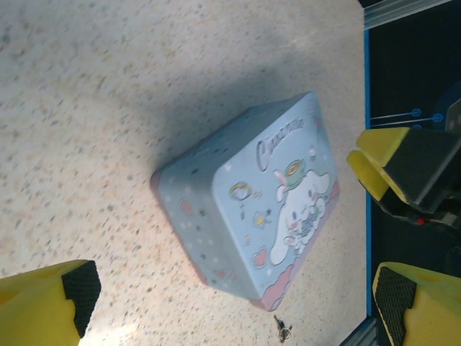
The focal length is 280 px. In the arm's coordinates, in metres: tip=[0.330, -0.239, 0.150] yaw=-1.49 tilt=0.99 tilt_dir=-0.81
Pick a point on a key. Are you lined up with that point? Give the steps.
Key: at (282, 329)
Going straight down, the gripper lands at: (75, 235)
Gap right in the image ≈ 0.255 m
Gap up in the image ≈ -0.147 m
Image right, in the arm's axes = (cos(yaw), sin(yaw)) = (cos(-1.49), sin(-1.49)) = (0.081, -0.997)
Image up, in the arm's axes = (-sin(yaw), cos(yaw)) = (0.997, 0.081)
Move = gap right * image right + gap up * image up = 0.255 * (0.081, -0.997) + (-0.147) * (0.997, 0.081) = (-0.126, -0.266) m
Goal = tip + move = (0.330, -0.239) + (-0.126, -0.266) = (0.204, -0.505) m
Length of the move = sqrt((-0.126)^2 + (-0.266)^2) = 0.294 m
Lined up (within 0.02 m)? 0.294 >= 0.02, so no
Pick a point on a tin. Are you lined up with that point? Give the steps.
Tin: at (252, 202)
Going straight down, the gripper lands at: (75, 235)
Gap right in the image ≈ 0.091 m
Gap up in the image ≈ 0.022 m
Image right, in the arm's axes = (cos(yaw), sin(yaw)) = (cos(-1.49), sin(-1.49)) = (0.081, -0.997)
Image up, in the arm's axes = (-sin(yaw), cos(yaw)) = (0.997, 0.081)
Move = gap right * image right + gap up * image up = 0.091 * (0.081, -0.997) + 0.022 * (0.997, 0.081) = (0.029, -0.089) m
Goal = tip + move = (0.330, -0.239) + (0.029, -0.089) = (0.359, -0.328) m
Length of the move = sqrt(0.029^2 + (-0.089)^2) = 0.094 m
Lined up (within 0.02 m)? 0.094 >= 0.02, so no
